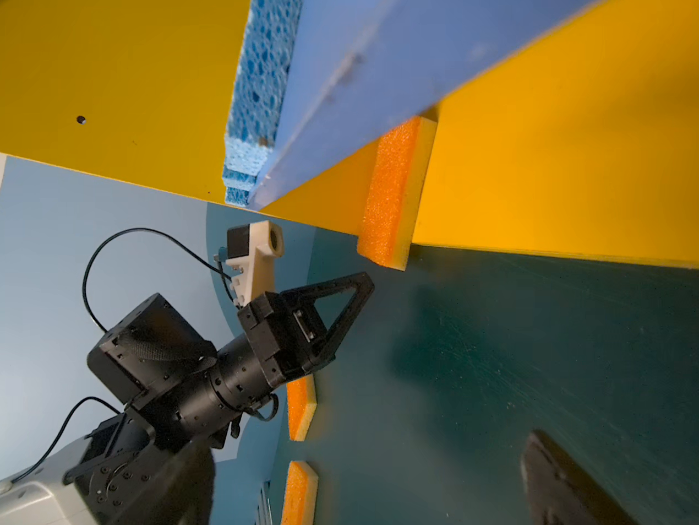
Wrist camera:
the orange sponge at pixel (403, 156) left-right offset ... Right 1.5 inches.
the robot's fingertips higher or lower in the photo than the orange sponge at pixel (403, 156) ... Lower.
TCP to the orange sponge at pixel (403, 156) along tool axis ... 9.4 inches.
